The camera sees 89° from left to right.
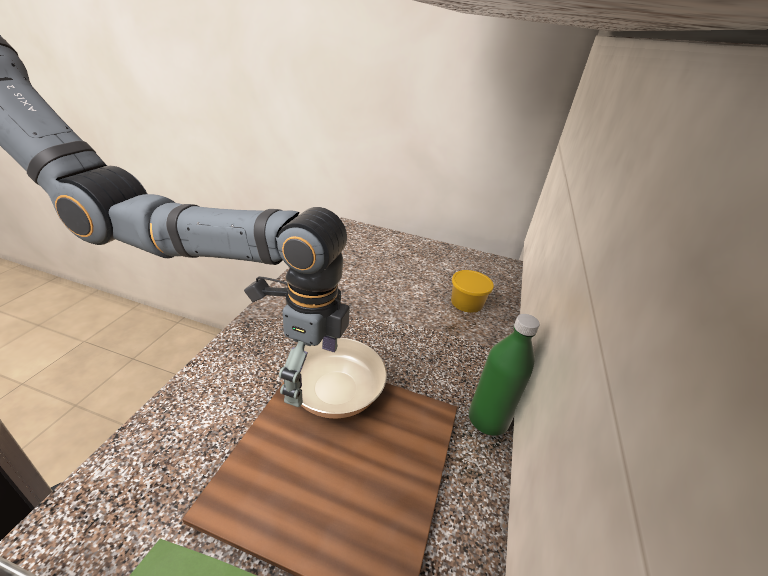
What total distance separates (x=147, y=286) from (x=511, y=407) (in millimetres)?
2135

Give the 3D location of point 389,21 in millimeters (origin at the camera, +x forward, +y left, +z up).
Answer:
(1139, -16, 775)

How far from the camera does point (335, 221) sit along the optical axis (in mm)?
458

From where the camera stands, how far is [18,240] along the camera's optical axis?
7.553ft

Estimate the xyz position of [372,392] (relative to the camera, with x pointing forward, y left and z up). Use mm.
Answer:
(713, 21, -190)

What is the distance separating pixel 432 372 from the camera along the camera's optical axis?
81.3 cm

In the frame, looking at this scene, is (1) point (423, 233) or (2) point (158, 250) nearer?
(2) point (158, 250)

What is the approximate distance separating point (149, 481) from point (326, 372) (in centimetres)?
31.8

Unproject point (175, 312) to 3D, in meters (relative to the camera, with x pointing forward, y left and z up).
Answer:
(2.194, 1.167, -0.137)

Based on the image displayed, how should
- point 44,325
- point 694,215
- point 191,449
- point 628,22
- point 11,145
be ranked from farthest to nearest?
point 44,325 > point 191,449 > point 11,145 > point 628,22 > point 694,215

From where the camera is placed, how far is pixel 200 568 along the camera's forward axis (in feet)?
1.473

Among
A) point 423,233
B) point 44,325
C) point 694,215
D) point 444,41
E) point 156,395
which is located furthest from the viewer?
point 44,325

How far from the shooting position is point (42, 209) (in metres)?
2.083

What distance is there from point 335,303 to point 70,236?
91.80 inches

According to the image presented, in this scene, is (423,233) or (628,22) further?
(423,233)

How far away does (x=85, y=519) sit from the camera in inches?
20.78

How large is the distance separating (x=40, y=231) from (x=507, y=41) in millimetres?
2545

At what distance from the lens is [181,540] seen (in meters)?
0.519

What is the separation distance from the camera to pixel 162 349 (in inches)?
78.05

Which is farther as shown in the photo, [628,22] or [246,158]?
[246,158]

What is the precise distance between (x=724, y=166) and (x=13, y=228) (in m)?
3.100

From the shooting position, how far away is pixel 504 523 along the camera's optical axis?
0.580 metres

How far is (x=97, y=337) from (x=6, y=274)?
91.7 centimetres
